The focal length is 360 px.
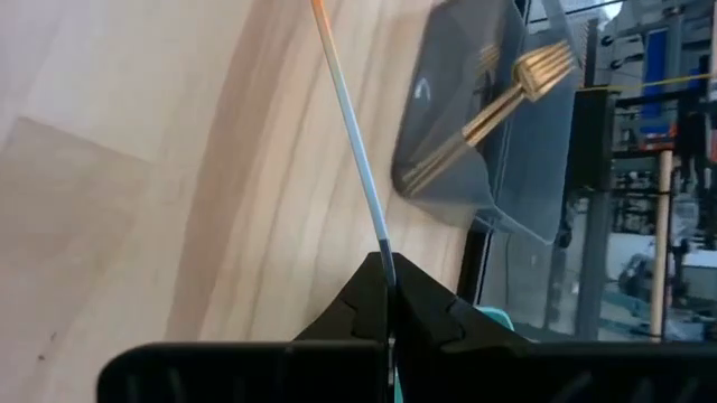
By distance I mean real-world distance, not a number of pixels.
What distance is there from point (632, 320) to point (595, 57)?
2794 millimetres

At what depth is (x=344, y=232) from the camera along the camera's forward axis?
24.6 centimetres

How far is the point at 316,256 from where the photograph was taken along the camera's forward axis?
0.749ft

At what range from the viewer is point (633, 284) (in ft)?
8.42

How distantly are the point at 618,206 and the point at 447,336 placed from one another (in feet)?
11.06

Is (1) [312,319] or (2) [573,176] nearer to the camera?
(1) [312,319]

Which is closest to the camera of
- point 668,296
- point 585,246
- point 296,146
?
point 296,146

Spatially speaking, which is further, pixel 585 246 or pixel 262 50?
pixel 585 246

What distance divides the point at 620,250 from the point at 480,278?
3.00 metres

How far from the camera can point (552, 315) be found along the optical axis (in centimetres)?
260.4

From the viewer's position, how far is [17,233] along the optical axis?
129 millimetres

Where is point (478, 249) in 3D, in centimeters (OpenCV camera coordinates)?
(12.0, 4.5, 36.0)

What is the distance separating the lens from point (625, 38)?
3.73 m

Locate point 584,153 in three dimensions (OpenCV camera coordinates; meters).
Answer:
(1.346, -0.294, 2.142)

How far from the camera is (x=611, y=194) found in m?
2.50

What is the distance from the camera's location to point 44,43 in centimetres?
13.2

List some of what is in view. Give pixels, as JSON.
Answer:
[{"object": "orange-handled utensil", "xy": [357, 146]}]

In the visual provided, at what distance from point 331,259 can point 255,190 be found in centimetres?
7.0
